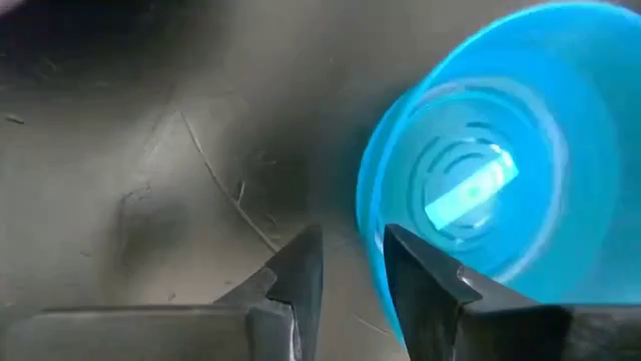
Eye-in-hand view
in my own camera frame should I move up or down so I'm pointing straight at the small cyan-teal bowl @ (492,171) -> up
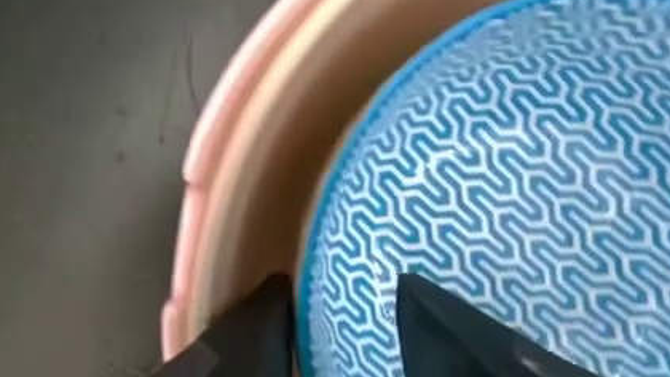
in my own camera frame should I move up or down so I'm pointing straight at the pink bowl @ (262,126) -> up
